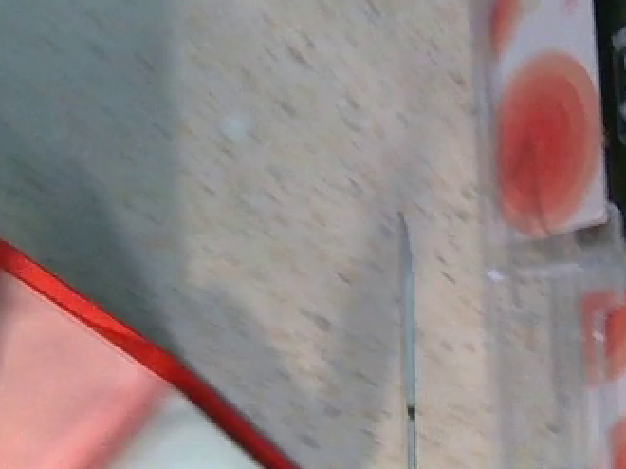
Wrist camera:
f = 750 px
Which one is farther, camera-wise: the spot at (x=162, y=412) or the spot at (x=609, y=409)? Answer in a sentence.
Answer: The spot at (x=162, y=412) lies farther out.
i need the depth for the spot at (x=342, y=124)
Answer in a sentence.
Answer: Its depth is about 0.254 m.
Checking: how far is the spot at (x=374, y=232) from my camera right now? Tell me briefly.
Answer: Depth: 0.247 m.
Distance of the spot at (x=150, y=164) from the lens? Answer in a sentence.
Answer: The depth is 0.262 m.
